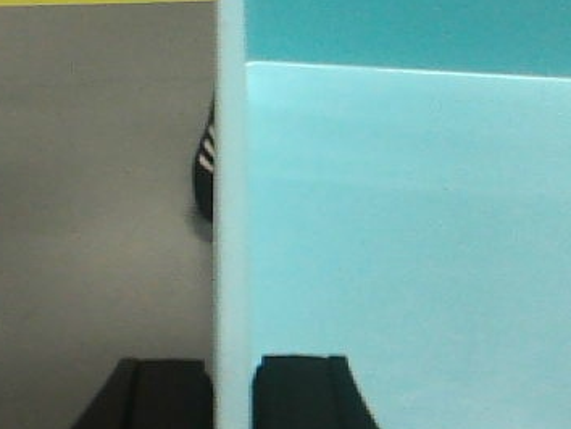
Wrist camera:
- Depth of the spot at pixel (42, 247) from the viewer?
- around 1.242 m
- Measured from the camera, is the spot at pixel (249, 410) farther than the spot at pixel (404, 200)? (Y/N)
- N
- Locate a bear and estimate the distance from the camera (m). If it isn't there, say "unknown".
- unknown
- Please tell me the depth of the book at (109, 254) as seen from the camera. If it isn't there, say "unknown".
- unknown
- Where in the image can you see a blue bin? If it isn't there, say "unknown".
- (494, 249)
